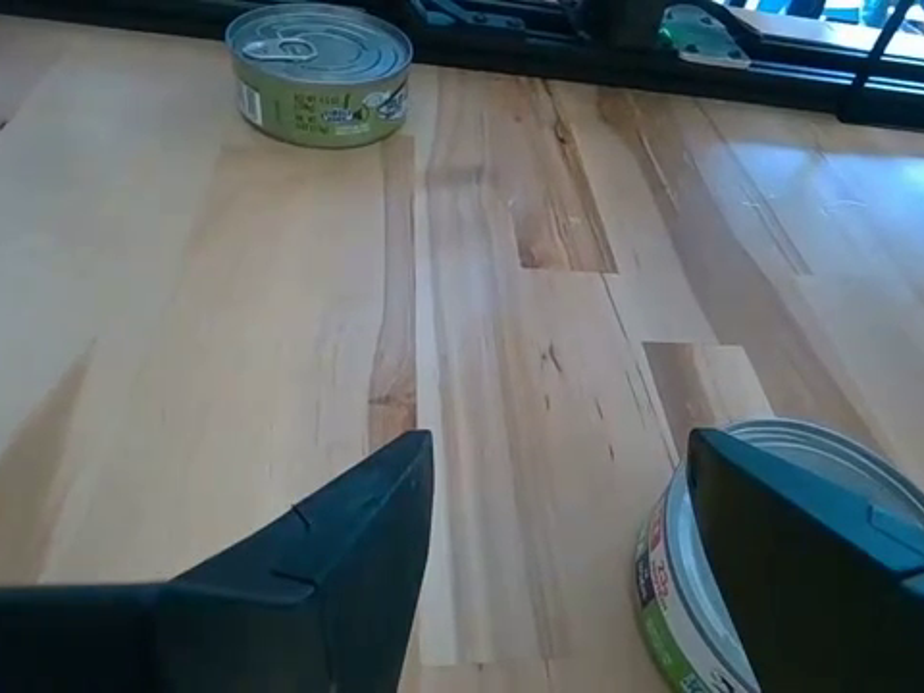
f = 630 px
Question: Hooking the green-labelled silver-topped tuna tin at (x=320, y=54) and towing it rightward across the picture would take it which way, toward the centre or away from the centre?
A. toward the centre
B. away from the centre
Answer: A

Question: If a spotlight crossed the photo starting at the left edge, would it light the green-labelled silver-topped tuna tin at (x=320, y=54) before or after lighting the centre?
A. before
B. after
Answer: A

